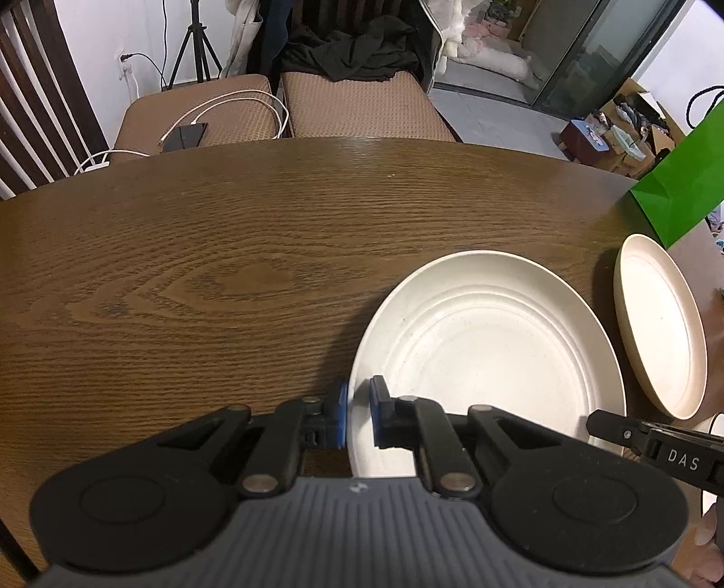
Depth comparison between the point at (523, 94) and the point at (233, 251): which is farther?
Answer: The more distant is the point at (523, 94).
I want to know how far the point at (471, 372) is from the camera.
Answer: I'd estimate 194 mm.
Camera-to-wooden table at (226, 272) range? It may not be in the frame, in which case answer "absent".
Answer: Approximately 195 mm.
